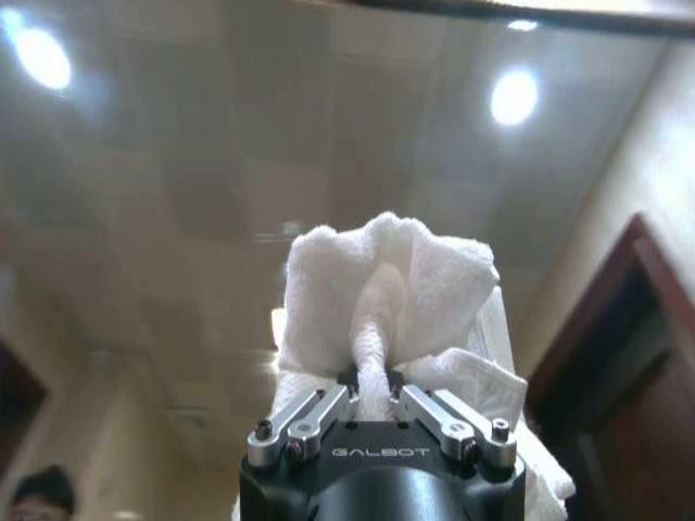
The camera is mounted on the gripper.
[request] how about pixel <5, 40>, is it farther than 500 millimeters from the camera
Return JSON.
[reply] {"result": true}
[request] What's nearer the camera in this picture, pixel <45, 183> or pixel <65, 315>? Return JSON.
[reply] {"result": "pixel <45, 183>"}
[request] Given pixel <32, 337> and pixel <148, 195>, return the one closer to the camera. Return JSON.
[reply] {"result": "pixel <148, 195>"}
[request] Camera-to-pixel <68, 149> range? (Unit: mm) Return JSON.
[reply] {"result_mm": 1061}
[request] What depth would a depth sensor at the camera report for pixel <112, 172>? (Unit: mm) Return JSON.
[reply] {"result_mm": 1105}
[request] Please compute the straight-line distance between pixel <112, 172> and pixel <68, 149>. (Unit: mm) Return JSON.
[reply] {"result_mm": 120}
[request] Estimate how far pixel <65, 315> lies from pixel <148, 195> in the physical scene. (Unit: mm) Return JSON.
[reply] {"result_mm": 709}
